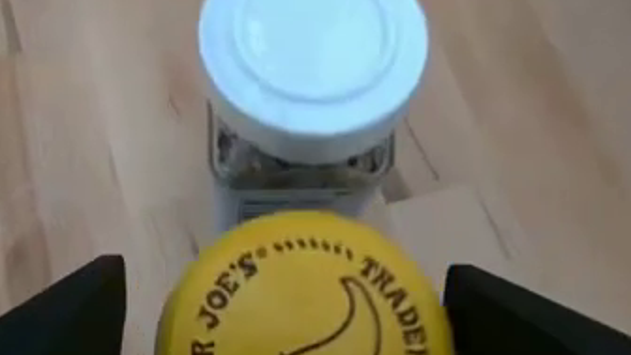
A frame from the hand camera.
[request] Work out how far the white-lidded jar at (312, 44) is from the camera's viewpoint. Measure in metres.
[reply] The depth is 0.117 m.
[request] Which is nearest the camera out of the spot at (23, 224) and the spot at (241, 158)?
[reply] Should be the spot at (241, 158).
[request] How far does the spot at (258, 168) lie from the point of view of this shot, in metres?
[reply] Maybe 0.130 m.
[request] Is the spot at (286, 350) less than 0.2 m away from where the picture was taken? Reply YES or NO.
[reply] YES.
[request] Estimate depth: the spot at (395, 250). Measure in metres.
[reply] The camera is 0.105 m from the spot at (395, 250).
